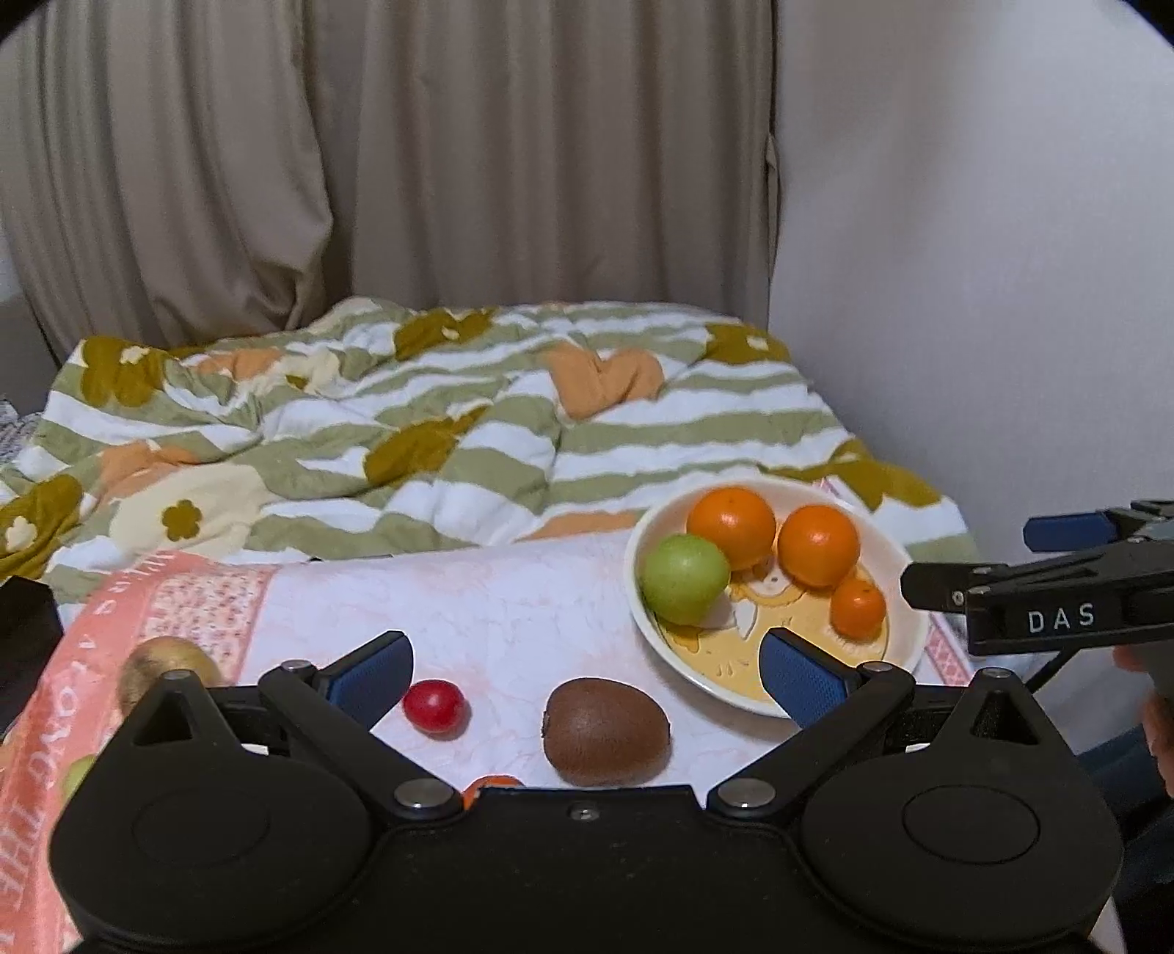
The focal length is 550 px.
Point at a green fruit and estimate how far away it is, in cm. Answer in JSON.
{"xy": [687, 571], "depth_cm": 30.4}
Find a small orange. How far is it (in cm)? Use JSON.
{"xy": [731, 518], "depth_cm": 34.1}
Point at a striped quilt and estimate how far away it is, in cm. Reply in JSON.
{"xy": [381, 428], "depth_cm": 81.8}
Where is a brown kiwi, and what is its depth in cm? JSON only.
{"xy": [605, 733], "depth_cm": 24.4}
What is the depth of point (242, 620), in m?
0.32
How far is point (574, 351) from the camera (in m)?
0.95
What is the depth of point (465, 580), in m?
0.36
